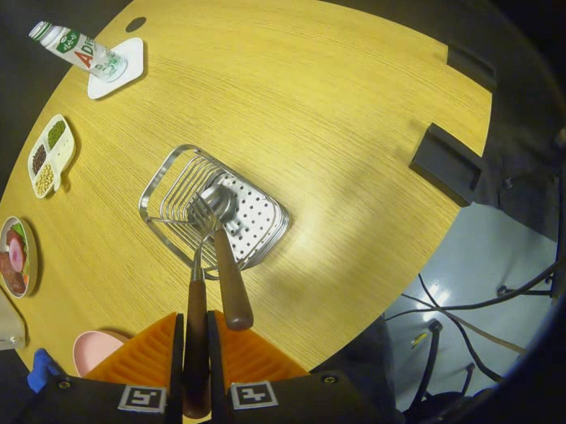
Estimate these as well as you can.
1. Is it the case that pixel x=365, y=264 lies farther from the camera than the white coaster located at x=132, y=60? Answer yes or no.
no
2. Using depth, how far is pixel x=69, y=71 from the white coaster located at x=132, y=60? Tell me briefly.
Measured in 3D, the distance from pixel x=69, y=71 to the white coaster located at x=132, y=60 is 30.5 centimetres.
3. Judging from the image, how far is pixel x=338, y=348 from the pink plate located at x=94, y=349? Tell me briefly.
Between pixel x=338, y=348 and the pink plate located at x=94, y=349, the distance is 34.3 centimetres.
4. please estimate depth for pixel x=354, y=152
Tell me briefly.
The distance between the lens and pixel x=354, y=152 is 25.4 centimetres.
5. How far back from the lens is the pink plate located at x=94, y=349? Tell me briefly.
The pink plate located at x=94, y=349 is at a depth of 27.4 centimetres.
